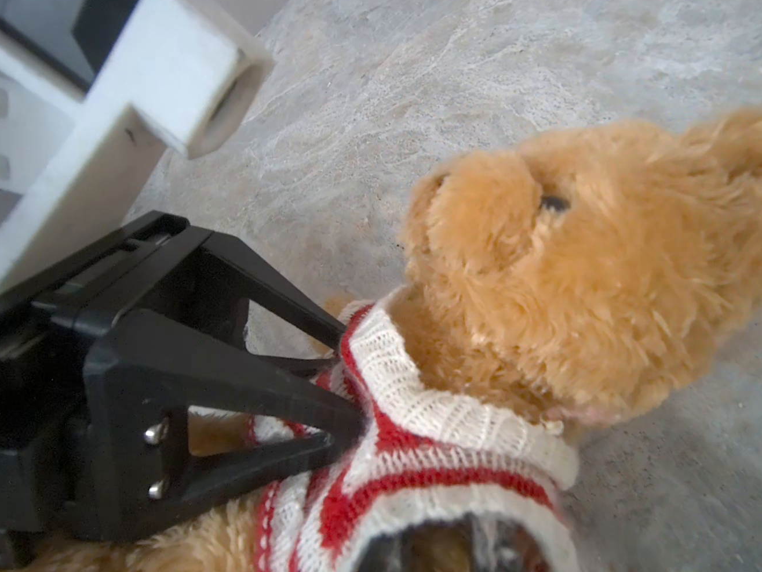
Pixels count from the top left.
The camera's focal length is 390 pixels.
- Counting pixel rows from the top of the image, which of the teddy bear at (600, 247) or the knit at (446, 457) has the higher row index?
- the knit
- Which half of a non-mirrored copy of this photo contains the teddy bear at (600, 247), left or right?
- right
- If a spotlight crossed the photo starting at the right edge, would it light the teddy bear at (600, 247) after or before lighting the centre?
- before
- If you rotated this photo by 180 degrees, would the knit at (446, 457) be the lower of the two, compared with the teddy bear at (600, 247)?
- no
